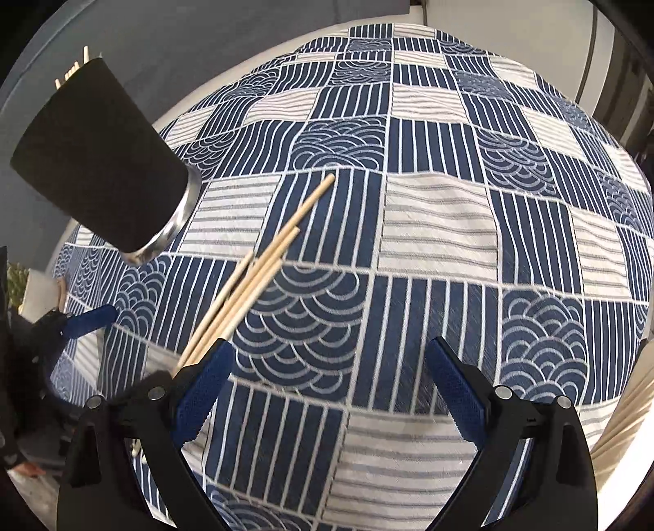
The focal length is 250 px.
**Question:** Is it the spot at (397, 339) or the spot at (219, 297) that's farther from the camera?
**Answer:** the spot at (219, 297)

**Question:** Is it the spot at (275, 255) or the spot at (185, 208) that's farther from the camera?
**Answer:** the spot at (185, 208)

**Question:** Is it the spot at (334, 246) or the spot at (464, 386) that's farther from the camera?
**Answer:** the spot at (334, 246)

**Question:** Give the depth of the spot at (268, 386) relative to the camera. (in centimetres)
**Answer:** approx. 12.4 cm

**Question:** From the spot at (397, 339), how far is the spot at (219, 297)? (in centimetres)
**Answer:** approx. 10.8 cm

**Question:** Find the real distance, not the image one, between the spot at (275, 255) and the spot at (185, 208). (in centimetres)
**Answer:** approx. 10.5 cm

